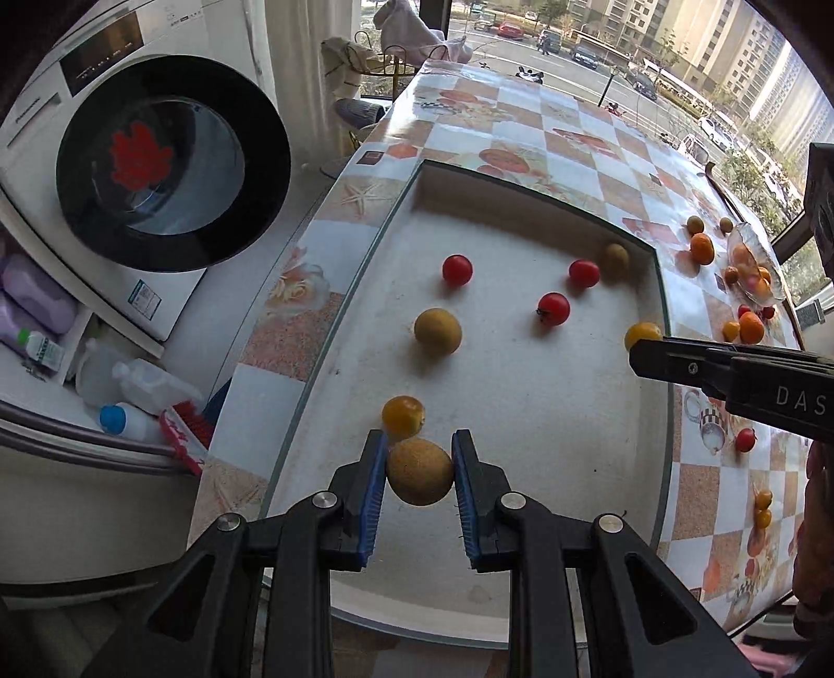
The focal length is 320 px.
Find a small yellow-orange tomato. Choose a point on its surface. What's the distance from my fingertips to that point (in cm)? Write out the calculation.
Where the fingertips would meet: pixel (419, 440), depth: about 13.1 cm
Small yellow-orange tomato: pixel (402, 415), depth: about 15.7 cm
Ahead = object depth - fingertip depth = 15.7 - 13.1 = 2.6 cm
Right of the fingertips: about -0.8 cm
Down from the fingertips: about -0.5 cm
Distance = sqrt(ahead^2 + right^2 + down^2) = sqrt(2.6^2 + (-0.8)^2 + (-0.5)^2) = 2.8 cm
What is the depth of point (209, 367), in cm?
72.7
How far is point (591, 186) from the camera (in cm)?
28.0
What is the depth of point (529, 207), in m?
0.23
